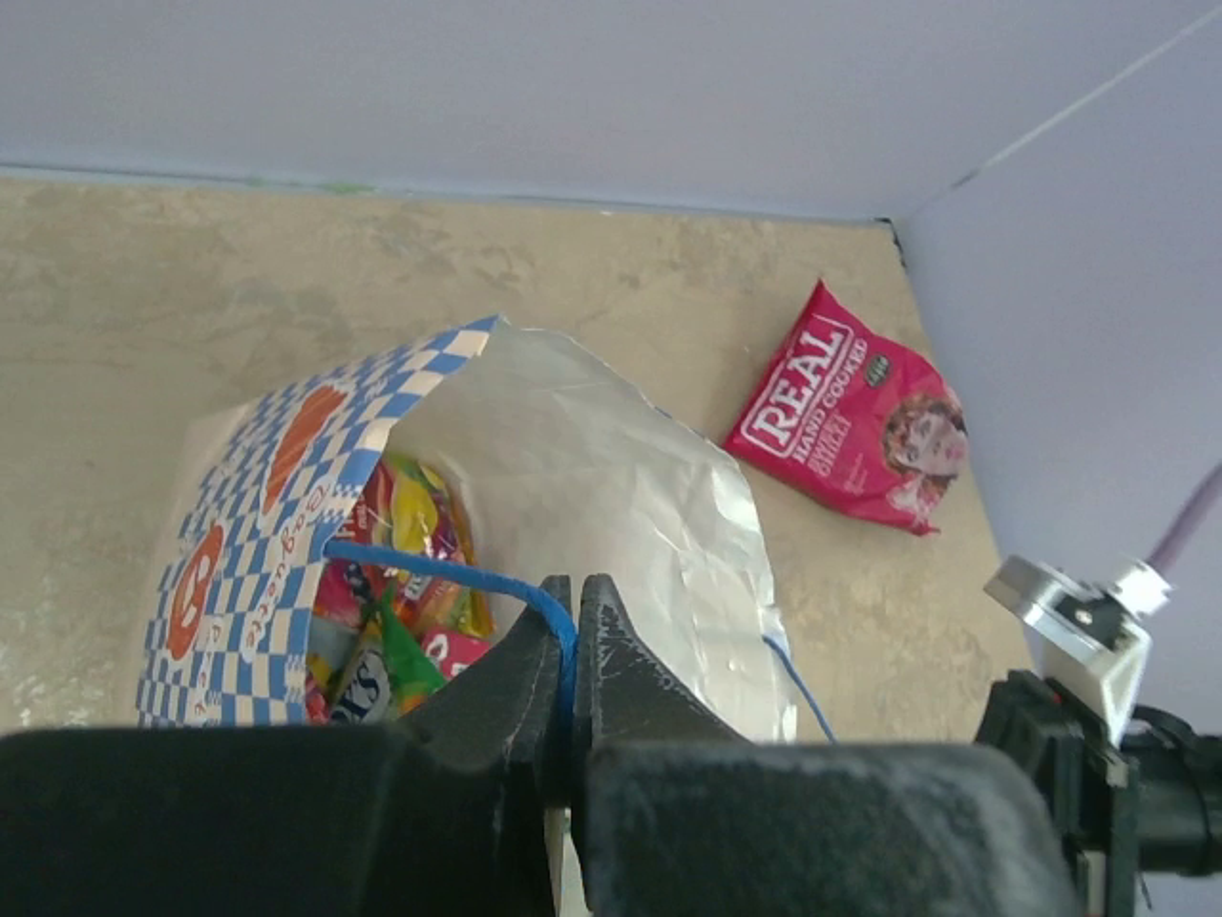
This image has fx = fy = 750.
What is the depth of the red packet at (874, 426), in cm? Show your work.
True span ≈ 20.8 cm
Edge pixels: (770, 364), (957, 475)
Span in pixels = sqrt((957 - 770)^2 + (475 - 364)^2) = 217 px
Distance from the camera = focal length * true span / span in pixels = 750 * 20.8 / 217 = 71.9 cm
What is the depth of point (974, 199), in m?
0.860
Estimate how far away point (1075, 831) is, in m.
0.304
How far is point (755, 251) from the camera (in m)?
0.767
